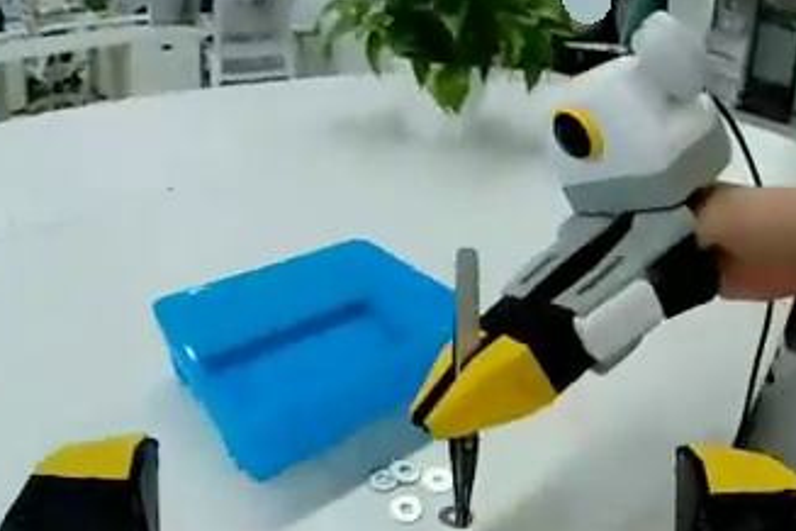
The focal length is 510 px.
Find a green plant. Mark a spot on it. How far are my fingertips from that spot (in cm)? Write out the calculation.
Where the fingertips would meet: at (437, 438), depth ≈ 11.6 cm
Green plant: at (468, 15), depth ≈ 69.2 cm
Ahead = object depth - fingertip depth = 69.2 - 11.6 = 57.6 cm
Right of the fingertips ≈ 6.1 cm
Down from the fingertips ≈ -31.6 cm
Distance = √(ahead² + right² + down²) = √(57.6² + 6.1² + (-31.6)²) = 66.0 cm
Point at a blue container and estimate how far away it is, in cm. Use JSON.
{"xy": [305, 349], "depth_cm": 32.9}
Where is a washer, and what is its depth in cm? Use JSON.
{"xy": [402, 507], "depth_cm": 22.5}
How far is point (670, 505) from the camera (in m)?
0.224
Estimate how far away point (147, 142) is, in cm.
70.9
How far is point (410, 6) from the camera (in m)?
0.713
